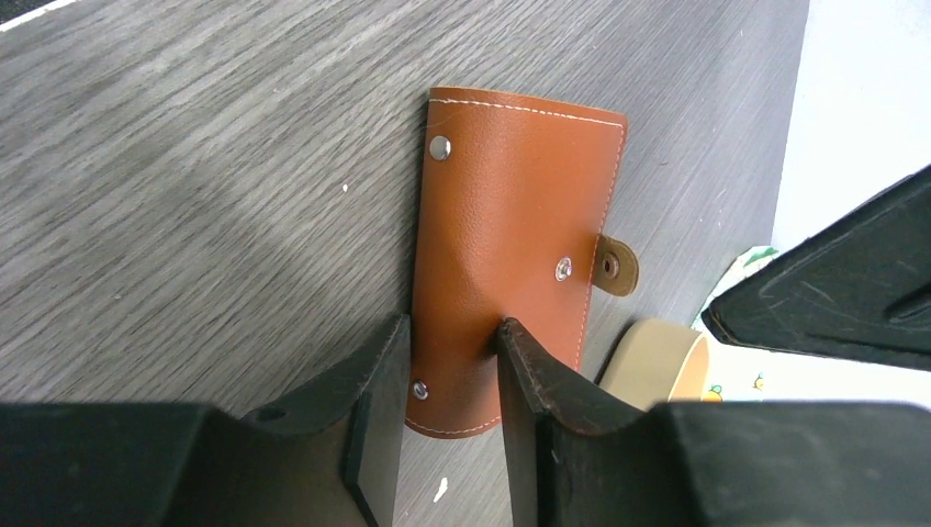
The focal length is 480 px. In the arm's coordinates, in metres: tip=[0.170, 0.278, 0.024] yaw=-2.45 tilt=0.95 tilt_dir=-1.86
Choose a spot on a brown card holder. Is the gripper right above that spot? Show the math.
Brown card holder: pixel (522, 159)
Spot straight below the gripper: (450, 326)
Gap right in the image ≈ 0.011 m
Gap up in the image ≈ 0.052 m
Image right, in the arm's axes = (cos(yaw), sin(yaw)) = (cos(-2.45), sin(-2.45)) = (-0.770, -0.638)
Image up, in the arm's axes = (-sin(yaw), cos(yaw)) = (0.638, -0.770)
Move = gap right × image right + gap up × image up = 0.011 × (-0.770, -0.638) + 0.052 × (0.638, -0.770) = (0.025, -0.047) m
Target = tip + move = (0.170, 0.278) + (0.025, -0.047) = (0.195, 0.231) m
Length of the move = √(0.025² + (-0.047)²) = 0.053 m
Lined up (within 0.02 m)? 0.053 ≥ 0.02, so no
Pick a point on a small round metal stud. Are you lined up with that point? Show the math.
Small round metal stud: pixel (440, 147)
Spot straight below the gripper: (450, 326)
Gap right in the image ≈ -0.003 m
Gap up in the image ≈ 0.056 m
Image right, in the arm's axes = (cos(yaw), sin(yaw)) = (cos(-2.45), sin(-2.45)) = (-0.770, -0.638)
Image up, in the arm's axes = (-sin(yaw), cos(yaw)) = (0.638, -0.770)
Move = gap right × image right + gap up × image up = -0.003 × (-0.770, -0.638) + 0.056 × (0.638, -0.770) = (0.038, -0.041) m
Target = tip + move = (0.170, 0.278) + (0.038, -0.041) = (0.208, 0.237) m
Length of the move = √(0.038² + (-0.041)²) = 0.056 m
Lined up (within 0.02 m)? 0.056 ≥ 0.02, so no
